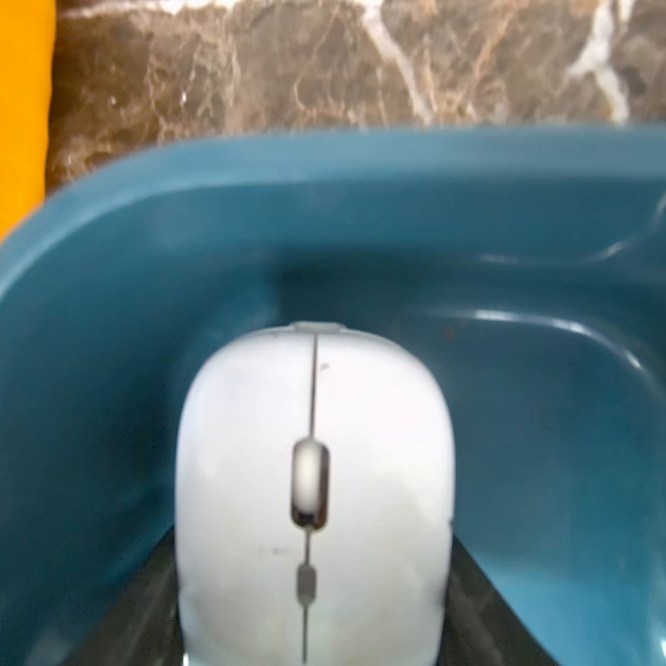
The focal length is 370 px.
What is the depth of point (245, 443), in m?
0.07
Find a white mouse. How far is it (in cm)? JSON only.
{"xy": [317, 473], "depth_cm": 6.7}
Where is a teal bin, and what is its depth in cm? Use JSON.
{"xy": [616, 336], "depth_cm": 9.2}
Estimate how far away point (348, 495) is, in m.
0.07
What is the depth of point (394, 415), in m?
0.07
